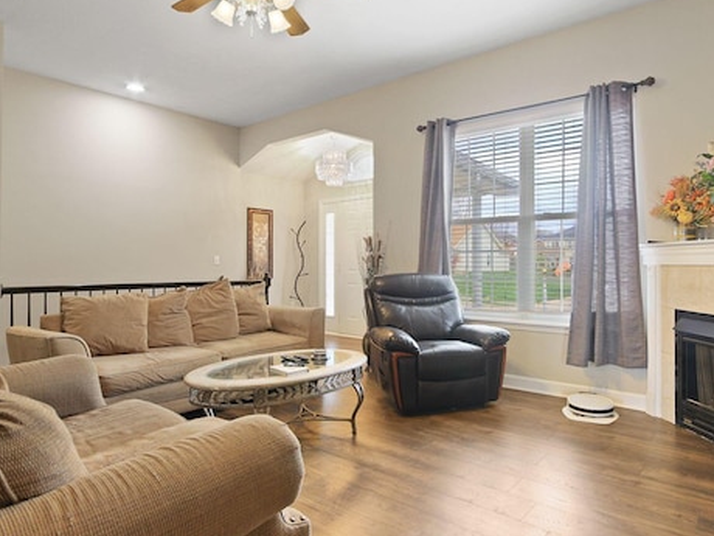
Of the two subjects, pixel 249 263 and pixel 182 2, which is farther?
pixel 249 263

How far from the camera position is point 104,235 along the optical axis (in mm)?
5090

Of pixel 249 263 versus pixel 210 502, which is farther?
pixel 249 263

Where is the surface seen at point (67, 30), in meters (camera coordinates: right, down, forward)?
(-2.24, -1.86, 3.74)

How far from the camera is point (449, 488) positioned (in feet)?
6.89

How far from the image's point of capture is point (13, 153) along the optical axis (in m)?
4.49

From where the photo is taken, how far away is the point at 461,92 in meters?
4.05

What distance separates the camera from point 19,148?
4.52m

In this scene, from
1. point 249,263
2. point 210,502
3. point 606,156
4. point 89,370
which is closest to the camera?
point 210,502

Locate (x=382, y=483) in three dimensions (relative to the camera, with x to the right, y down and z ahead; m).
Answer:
(0.13, 1.03, 2.18)

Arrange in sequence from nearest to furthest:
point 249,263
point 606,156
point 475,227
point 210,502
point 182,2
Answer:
point 210,502 < point 182,2 < point 606,156 < point 475,227 < point 249,263

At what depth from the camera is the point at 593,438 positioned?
2.63 m

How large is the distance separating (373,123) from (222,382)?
3.31 metres

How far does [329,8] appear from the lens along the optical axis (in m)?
3.28

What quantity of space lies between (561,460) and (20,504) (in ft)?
7.58

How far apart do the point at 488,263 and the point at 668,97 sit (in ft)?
6.03

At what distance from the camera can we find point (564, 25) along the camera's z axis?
3383 millimetres

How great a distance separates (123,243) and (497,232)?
4002mm

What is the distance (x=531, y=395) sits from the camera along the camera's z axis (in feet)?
11.7

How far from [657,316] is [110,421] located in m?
3.17

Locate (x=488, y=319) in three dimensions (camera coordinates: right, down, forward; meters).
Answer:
(1.19, 0.46, 3.98)

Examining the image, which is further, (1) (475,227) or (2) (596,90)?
(1) (475,227)

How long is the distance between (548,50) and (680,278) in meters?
2.05
